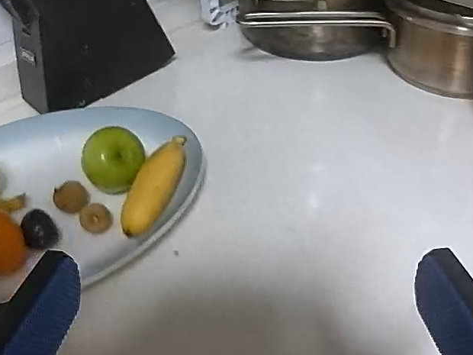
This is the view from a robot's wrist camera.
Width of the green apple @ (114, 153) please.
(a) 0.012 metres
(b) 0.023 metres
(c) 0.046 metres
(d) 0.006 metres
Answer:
(c)
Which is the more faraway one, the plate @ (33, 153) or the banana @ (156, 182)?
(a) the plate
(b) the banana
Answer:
(a)
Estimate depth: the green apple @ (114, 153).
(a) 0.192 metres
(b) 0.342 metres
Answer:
(b)
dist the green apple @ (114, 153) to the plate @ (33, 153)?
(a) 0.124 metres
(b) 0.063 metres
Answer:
(a)
